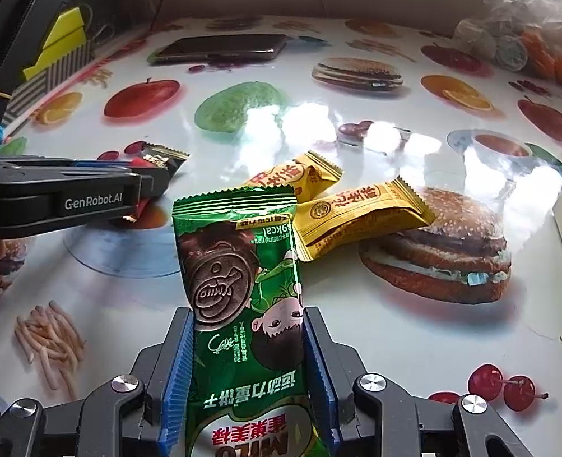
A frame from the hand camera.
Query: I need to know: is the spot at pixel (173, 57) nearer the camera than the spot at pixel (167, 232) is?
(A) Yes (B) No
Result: B
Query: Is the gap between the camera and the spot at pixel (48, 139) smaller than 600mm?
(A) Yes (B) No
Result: A
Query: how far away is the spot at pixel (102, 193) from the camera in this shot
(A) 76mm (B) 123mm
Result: B
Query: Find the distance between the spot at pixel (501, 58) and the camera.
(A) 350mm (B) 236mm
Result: A
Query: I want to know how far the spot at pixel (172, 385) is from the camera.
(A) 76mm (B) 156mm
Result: A
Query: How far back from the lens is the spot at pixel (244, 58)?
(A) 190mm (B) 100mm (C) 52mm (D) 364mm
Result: D
